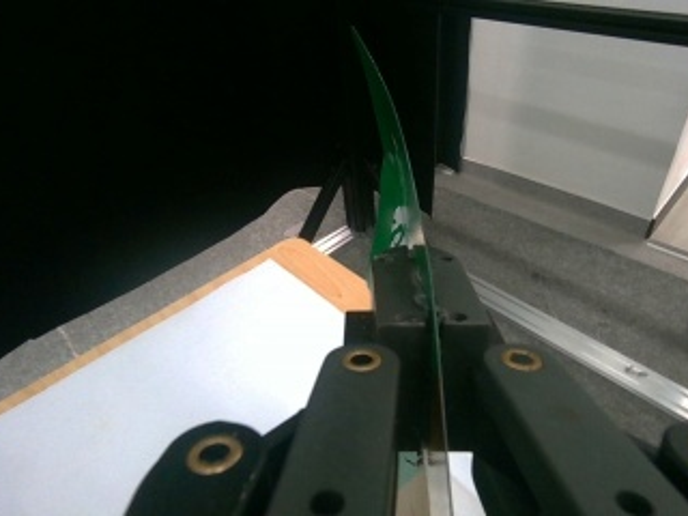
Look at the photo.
What is the depth value of the surface at 482,82? Answer: 1.67 metres.
distance from camera to the surface at 435,106? Answer: 1.24 metres.
How far off is the surface at 482,181 from whoever took this picture? Answer: 1.88 metres.
For this image, determine the depth of the surface at 362,196. Answer: 1.67 metres.
